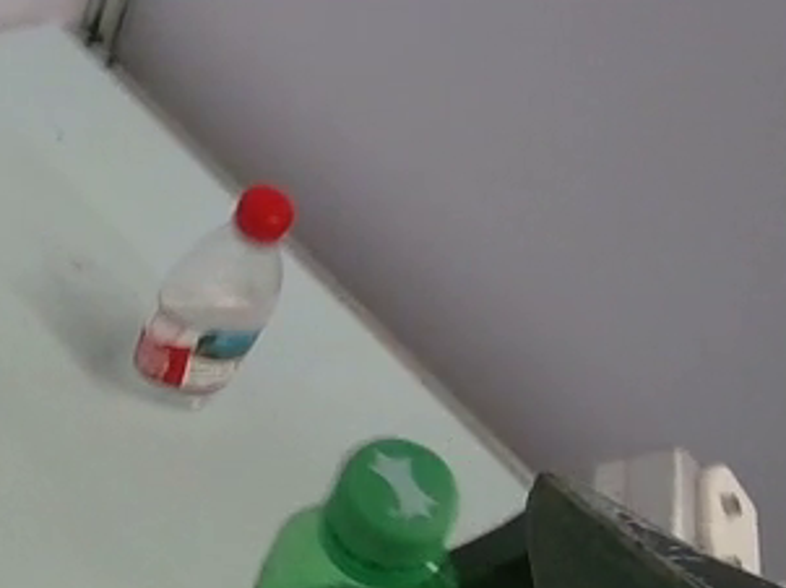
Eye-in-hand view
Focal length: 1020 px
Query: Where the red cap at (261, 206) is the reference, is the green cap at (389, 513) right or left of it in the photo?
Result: Right
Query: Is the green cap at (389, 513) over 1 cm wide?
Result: Yes
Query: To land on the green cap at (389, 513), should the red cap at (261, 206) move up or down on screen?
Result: Down
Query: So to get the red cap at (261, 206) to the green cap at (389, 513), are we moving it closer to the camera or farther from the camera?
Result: Closer
